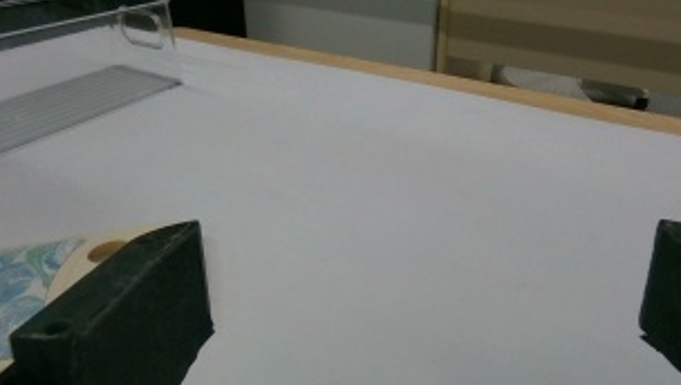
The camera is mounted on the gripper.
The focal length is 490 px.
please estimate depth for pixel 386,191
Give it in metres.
Somewhere near 0.295 m.
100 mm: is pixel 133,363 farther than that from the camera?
no
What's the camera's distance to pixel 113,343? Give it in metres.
Depth: 0.067 m.
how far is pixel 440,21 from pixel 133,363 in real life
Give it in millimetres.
It's about 1566 mm.
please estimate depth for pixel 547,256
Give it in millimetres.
237 mm.
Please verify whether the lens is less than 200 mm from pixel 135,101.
no
